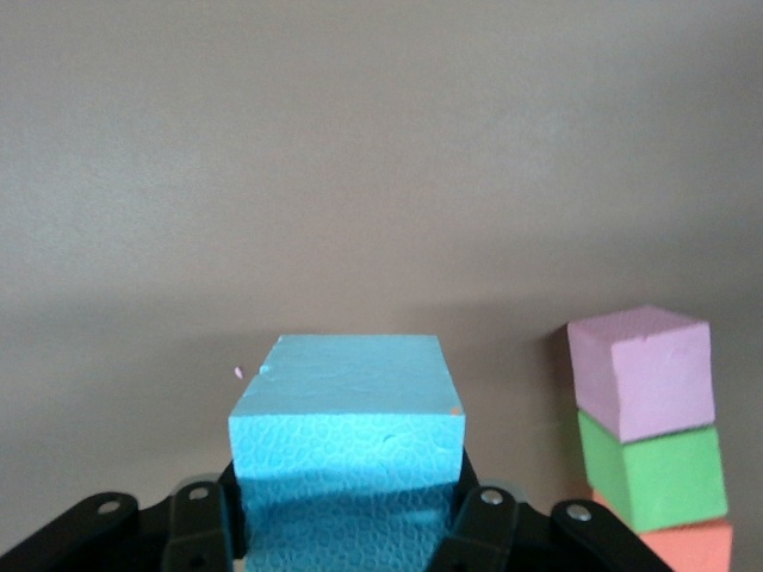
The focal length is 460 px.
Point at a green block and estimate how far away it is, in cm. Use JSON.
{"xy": [661, 482], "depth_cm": 27.8}
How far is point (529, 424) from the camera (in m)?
0.336
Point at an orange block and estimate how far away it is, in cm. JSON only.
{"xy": [698, 547], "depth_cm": 29.1}
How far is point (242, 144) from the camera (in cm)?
29.6
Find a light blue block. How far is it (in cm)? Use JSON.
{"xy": [348, 423], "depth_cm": 11.3}
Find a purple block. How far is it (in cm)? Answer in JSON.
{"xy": [639, 358], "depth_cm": 26.6}
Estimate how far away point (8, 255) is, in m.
0.300
